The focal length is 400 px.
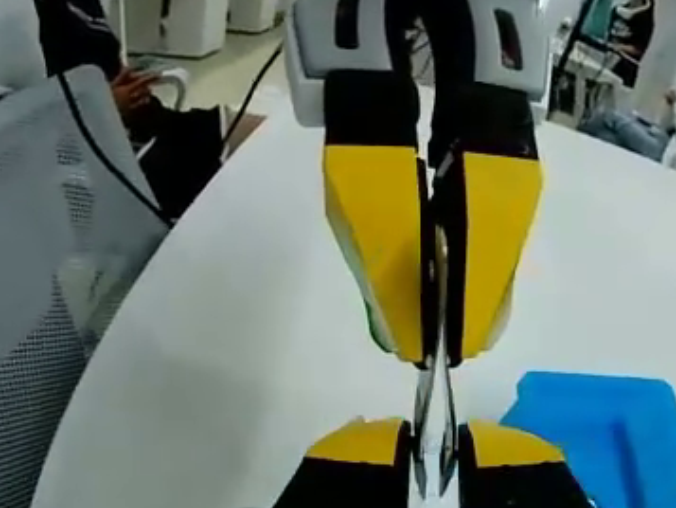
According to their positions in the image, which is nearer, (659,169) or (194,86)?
(659,169)

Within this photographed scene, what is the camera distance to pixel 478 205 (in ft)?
0.272

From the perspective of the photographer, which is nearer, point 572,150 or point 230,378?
point 230,378

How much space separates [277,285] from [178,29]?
3552 millimetres

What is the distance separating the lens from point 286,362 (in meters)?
0.254

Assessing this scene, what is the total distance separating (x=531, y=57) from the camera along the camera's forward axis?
0.305ft

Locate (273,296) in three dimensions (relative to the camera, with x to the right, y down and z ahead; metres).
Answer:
(-0.048, 0.031, 0.294)

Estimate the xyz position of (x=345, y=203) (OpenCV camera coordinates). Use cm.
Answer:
(0.1, -1.0, 8.4)

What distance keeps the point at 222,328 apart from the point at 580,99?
237.6 cm

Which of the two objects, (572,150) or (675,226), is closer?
(675,226)

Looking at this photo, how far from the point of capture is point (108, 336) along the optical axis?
0.247 metres

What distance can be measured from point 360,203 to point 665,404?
0.836ft

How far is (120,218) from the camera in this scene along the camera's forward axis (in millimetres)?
292

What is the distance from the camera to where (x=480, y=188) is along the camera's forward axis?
0.274 feet

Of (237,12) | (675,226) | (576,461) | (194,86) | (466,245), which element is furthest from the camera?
(237,12)

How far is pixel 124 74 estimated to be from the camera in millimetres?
748

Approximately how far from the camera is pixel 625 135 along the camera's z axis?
167.2 centimetres

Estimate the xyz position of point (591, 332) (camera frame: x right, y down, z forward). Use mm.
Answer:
(216, 72, 292)

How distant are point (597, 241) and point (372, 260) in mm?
432

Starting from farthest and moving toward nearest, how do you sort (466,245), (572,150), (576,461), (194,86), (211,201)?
(194,86)
(572,150)
(211,201)
(576,461)
(466,245)

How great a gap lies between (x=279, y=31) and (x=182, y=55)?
1.305 m

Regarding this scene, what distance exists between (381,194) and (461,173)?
1.9cm

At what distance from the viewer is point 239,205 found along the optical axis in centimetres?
37.0
